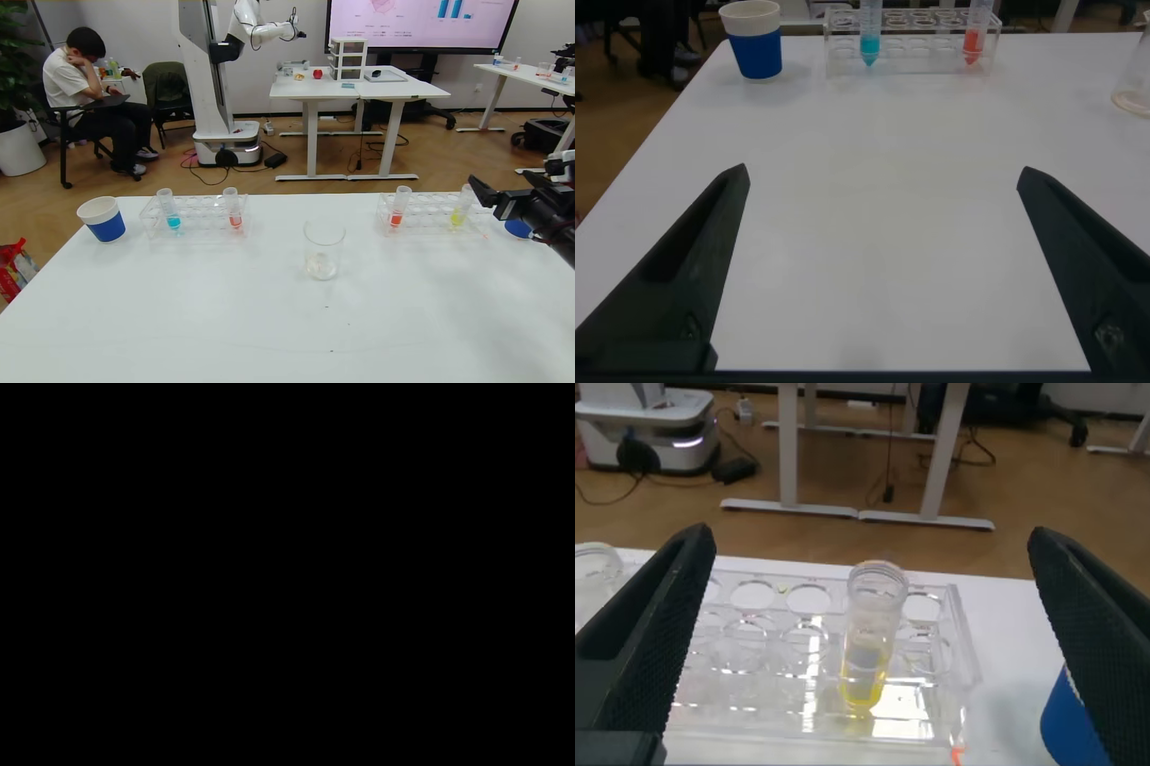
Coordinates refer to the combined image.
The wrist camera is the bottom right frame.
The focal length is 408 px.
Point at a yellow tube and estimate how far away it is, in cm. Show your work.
Pixel: (871, 649)
Edge pixels: (846, 629), (895, 642)
Apparent span = sqrt((895 - 846)^2 + (642 - 629)^2) = 51 px
True span: about 2.9 cm
Distance = focal length * true span / apparent span = 408 * 2.9 / 51 = 23.2 cm
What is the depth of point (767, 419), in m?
2.635
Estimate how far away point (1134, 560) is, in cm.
167.6
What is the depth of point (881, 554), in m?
1.592
